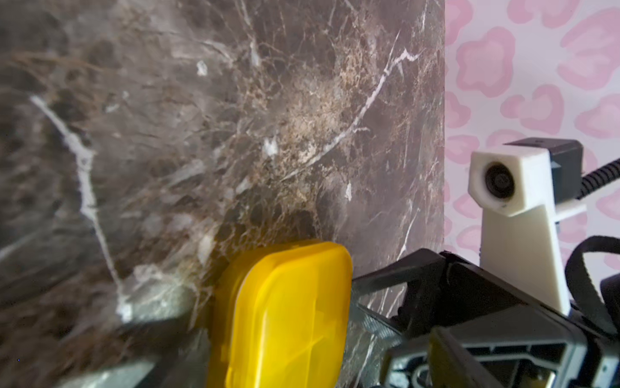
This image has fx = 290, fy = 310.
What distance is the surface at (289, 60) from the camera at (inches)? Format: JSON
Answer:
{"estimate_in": 4.4}
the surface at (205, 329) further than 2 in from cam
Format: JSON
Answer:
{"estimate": true}
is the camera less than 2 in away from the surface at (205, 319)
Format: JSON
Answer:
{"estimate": false}
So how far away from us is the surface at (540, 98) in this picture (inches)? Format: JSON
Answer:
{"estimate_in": 15.7}
